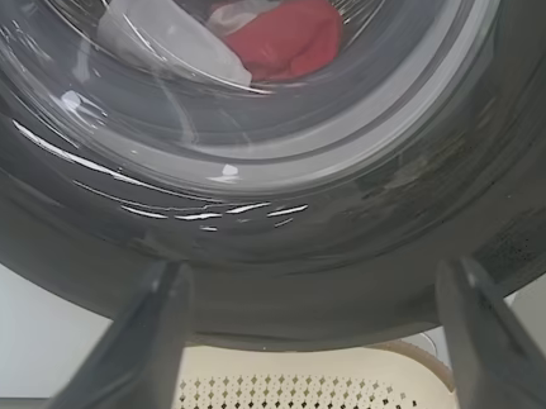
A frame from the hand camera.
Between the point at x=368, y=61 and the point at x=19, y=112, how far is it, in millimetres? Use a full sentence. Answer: The actual distance between the point at x=19, y=112 and the point at x=368, y=61 is close to 230 millimetres.
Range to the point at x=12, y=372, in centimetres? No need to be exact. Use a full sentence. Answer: From the lens, the point at x=12, y=372 is about 57 centimetres away.
